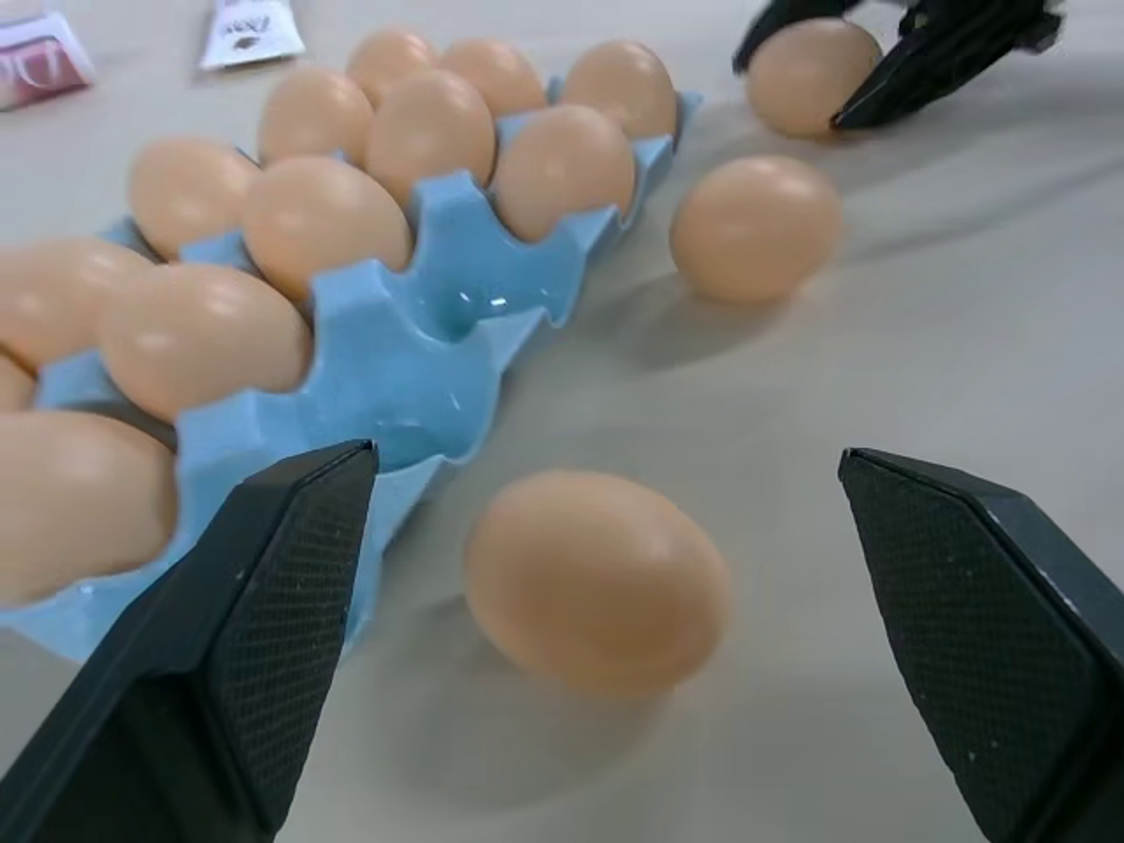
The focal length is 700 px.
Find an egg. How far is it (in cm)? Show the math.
Location: (594, 583)
Endpoints: (471, 537), (724, 628)
Apparent size = √((724 - 471)² + (628 - 537)²) = 269 px
True size ≈ 4.7 cm
Distance from the camera = focal length · true size / apparent size = 700 · 4.7 / 269 = 12.2 cm
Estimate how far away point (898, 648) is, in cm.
8.7
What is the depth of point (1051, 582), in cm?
6.3
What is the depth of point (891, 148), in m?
0.257
